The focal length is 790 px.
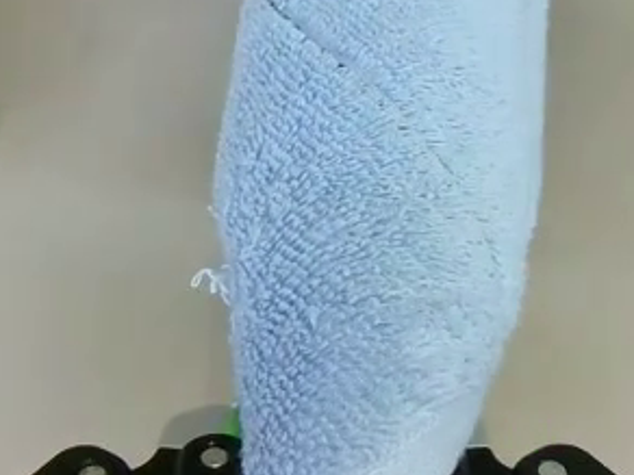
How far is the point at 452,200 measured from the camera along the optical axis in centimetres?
11.3

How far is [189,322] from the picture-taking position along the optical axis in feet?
0.975

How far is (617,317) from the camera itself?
282 millimetres

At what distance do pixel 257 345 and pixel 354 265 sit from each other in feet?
0.058

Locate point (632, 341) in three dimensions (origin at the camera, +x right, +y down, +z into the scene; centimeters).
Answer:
(12.1, 4.2, 28.6)

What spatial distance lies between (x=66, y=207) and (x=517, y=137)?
0.203 metres

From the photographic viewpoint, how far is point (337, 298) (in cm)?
10.7

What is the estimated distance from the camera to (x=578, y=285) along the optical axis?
27.8 centimetres

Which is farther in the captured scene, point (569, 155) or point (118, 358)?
point (118, 358)

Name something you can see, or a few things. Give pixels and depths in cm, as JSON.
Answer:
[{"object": "lavender-blue cone towel", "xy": [383, 157], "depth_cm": 11.4}]

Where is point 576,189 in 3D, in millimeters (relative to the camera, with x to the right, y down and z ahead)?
(90, -15, 264)

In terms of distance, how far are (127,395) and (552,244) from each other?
17.8 centimetres

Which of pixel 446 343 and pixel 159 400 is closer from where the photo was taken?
pixel 446 343

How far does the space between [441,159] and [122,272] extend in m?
0.200

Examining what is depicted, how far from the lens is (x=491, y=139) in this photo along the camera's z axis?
0.119 metres

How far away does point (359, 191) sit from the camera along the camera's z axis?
0.113 meters

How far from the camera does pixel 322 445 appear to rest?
0.328 ft

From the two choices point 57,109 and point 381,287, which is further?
point 57,109
